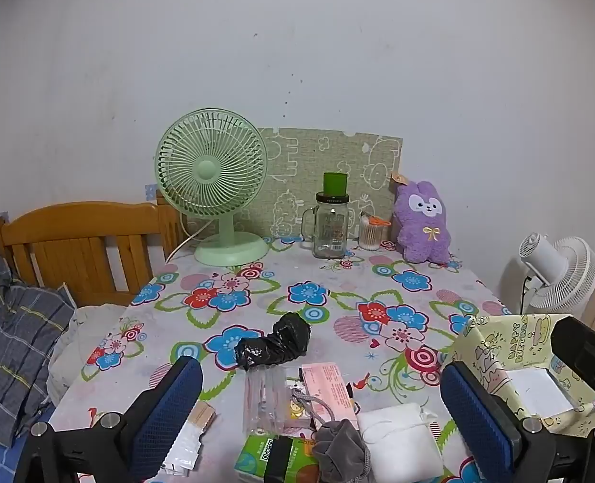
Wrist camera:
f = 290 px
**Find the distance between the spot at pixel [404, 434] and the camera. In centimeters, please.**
21.5 cm.

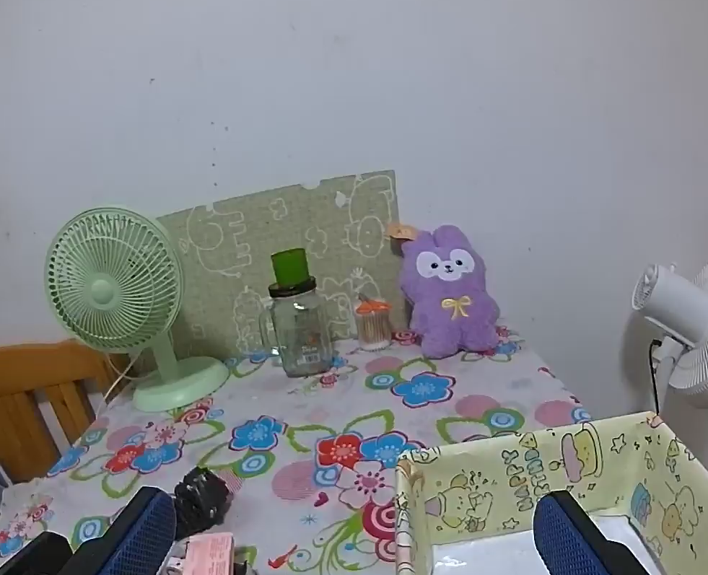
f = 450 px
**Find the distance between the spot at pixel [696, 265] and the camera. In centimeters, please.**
75.6 cm.

